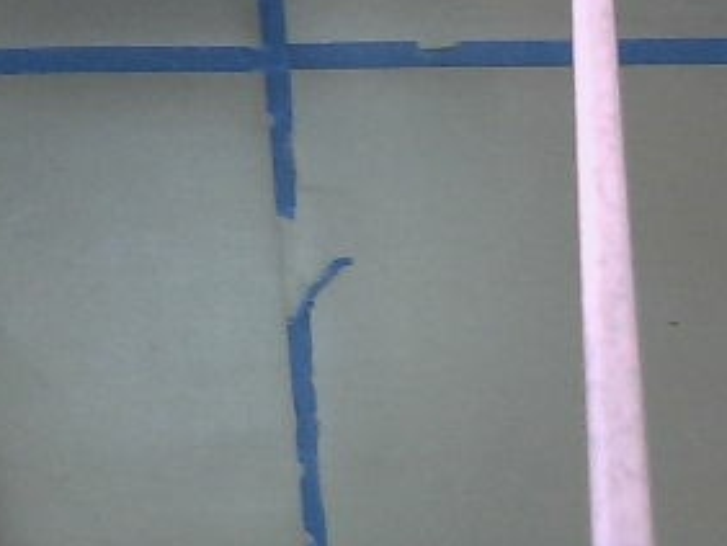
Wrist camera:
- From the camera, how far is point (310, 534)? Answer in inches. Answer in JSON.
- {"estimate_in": 20.9}
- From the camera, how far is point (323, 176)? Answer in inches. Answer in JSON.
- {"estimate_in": 18.7}
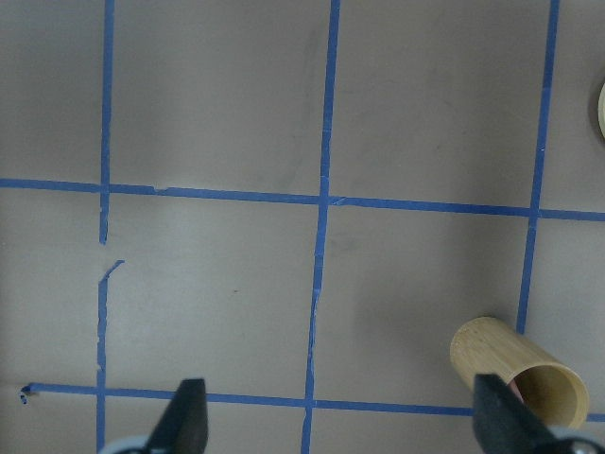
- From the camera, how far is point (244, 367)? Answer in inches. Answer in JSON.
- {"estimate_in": 20.2}
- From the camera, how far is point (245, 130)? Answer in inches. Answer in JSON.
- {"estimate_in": 19.1}
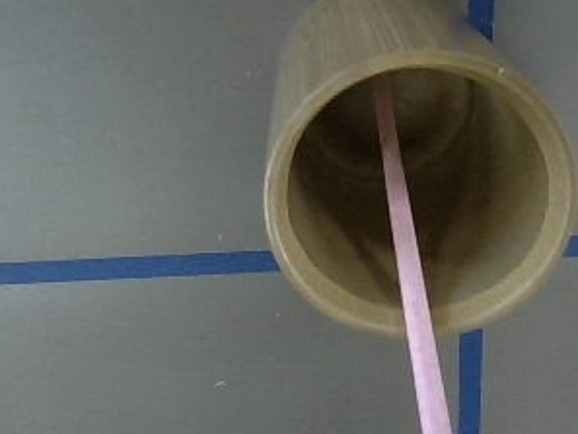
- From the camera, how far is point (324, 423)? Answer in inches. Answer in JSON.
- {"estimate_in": 16.3}
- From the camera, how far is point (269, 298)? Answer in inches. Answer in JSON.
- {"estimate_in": 15.4}
